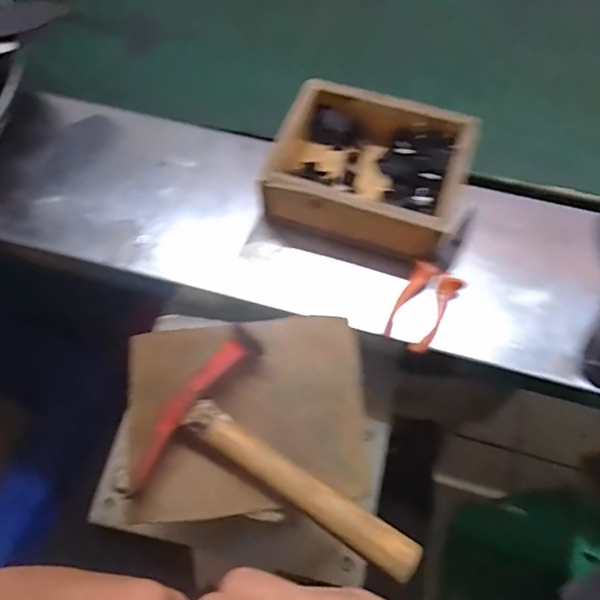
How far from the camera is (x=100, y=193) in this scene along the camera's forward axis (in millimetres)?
528

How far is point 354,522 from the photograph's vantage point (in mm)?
349

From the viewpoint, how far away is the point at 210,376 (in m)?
0.38

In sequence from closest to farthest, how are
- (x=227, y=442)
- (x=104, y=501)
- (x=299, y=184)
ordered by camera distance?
(x=227, y=442), (x=299, y=184), (x=104, y=501)

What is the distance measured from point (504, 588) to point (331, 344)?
36.20 inches

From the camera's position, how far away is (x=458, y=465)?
108.8cm

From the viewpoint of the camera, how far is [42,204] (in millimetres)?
524

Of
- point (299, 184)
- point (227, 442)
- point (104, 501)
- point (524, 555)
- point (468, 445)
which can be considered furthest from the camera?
point (468, 445)

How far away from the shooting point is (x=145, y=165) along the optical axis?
0.54 m

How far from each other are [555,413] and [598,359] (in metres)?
0.76

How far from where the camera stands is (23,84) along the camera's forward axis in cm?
50.5

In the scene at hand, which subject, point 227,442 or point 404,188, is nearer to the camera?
point 227,442

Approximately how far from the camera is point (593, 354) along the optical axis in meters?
0.45

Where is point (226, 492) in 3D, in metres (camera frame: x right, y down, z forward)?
(-0.055, 0.143, 0.366)

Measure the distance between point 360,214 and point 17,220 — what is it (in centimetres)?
38.3

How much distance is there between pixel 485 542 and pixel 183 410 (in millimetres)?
953

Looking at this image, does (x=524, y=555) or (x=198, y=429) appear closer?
(x=198, y=429)

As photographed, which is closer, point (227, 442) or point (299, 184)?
point (227, 442)

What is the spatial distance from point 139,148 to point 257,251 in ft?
0.66

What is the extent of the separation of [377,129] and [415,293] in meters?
0.18

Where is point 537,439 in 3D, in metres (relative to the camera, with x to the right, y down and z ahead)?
(0.546, 0.320, 1.132)

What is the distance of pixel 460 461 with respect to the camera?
1099 mm

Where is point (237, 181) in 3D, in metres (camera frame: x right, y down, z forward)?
(-0.072, -0.136, 0.568)
